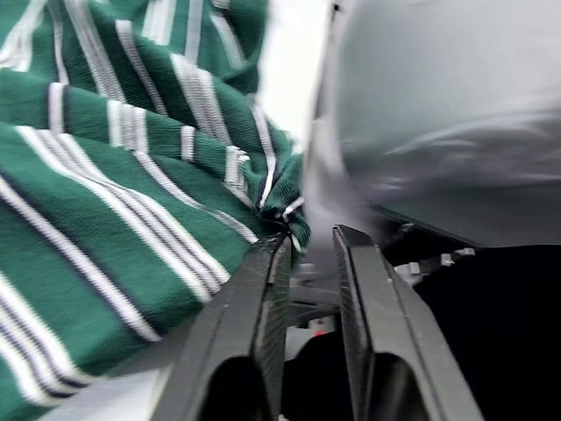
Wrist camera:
which of point (x=16, y=312) and point (x=46, y=67) does the camera see from farther away
a: point (x=46, y=67)
b: point (x=16, y=312)
a: point (x=46, y=67)

Compared with point (x=140, y=296), is point (x=238, y=168) farther from the camera?
a: No
b: Yes
b: Yes

What's the camera depth reading for point (x=150, y=226)?
a: 44.0 cm
b: 4.3 cm
c: 9.4 cm
d: 20.3 cm
c: 9.4 cm

i need the depth for point (x=42, y=240)
a: 5.9 cm
b: 8.7 cm
b: 8.7 cm

Please report the distance between the lens and point (x=137, y=325).
a: 5.7 cm
b: 8.4 cm
b: 8.4 cm

dist point (x=150, y=226) to point (x=137, y=325)?
a: 7.0 cm
b: 15.0 cm
c: 3.3 cm
c: 3.3 cm

